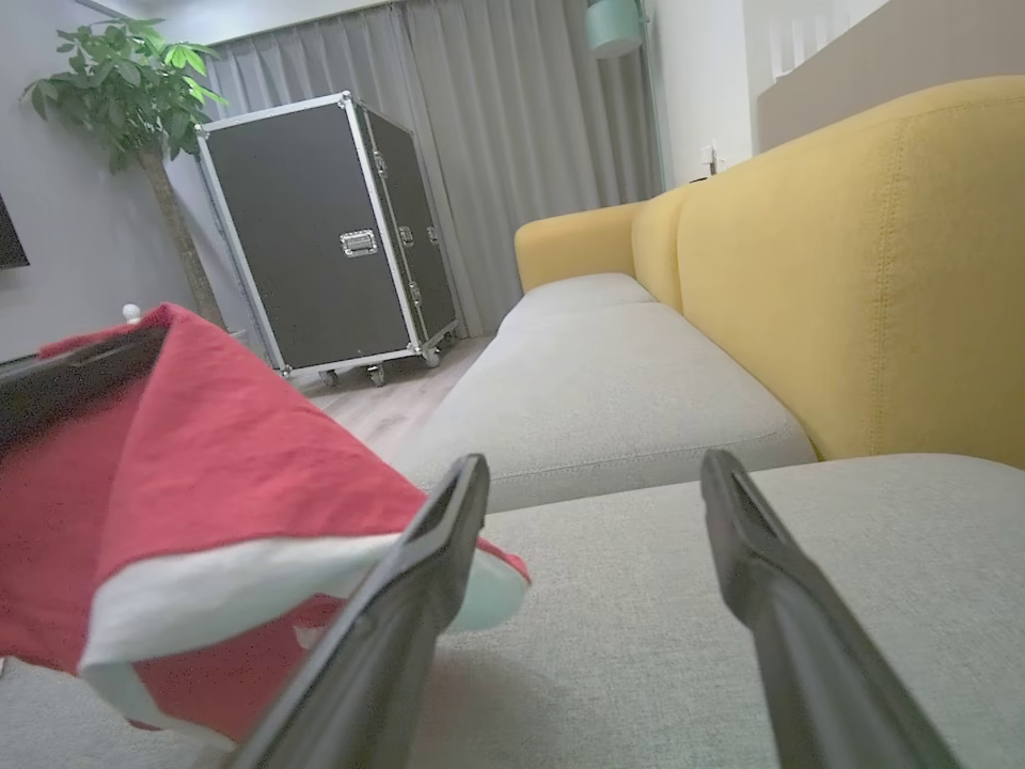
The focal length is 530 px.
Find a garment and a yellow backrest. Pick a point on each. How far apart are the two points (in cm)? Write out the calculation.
Garment: pixel (172, 532), depth: about 13.7 cm
Yellow backrest: pixel (912, 254), depth: about 50.2 cm
Gap across the image: about 46.5 cm
Depth gap = 50.2 - 13.7 = 36.5 cm
Distance = sqrt(gap across the image^2 + depth gap^2) = sqrt(46.5^2 + 36.5^2) = 59.1 cm
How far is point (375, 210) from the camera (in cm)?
234.5
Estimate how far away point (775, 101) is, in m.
1.44
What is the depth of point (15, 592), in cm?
14.7
